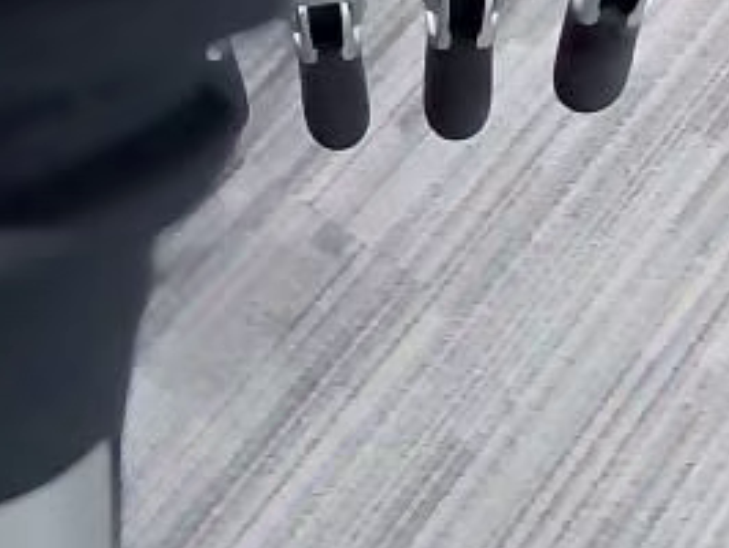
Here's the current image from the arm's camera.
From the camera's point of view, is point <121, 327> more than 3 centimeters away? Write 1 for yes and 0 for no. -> 1
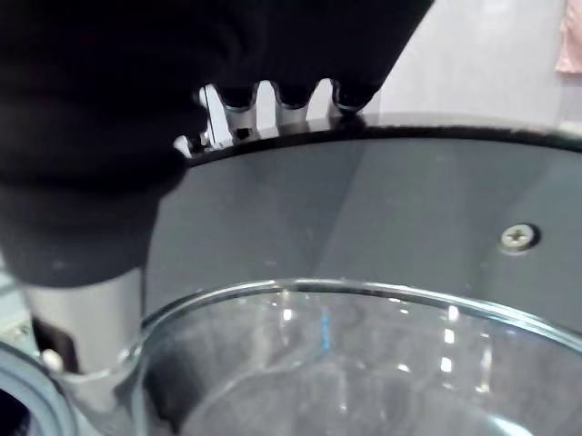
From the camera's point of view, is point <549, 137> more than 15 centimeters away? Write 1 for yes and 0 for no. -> 0
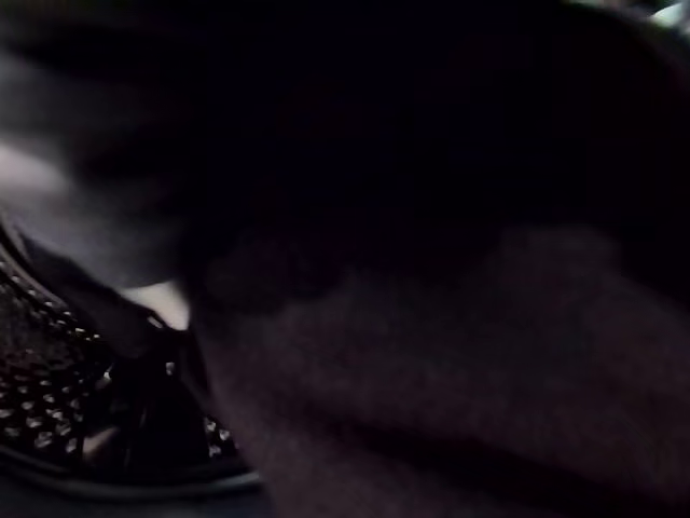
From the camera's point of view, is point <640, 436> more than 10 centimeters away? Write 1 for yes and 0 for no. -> 0
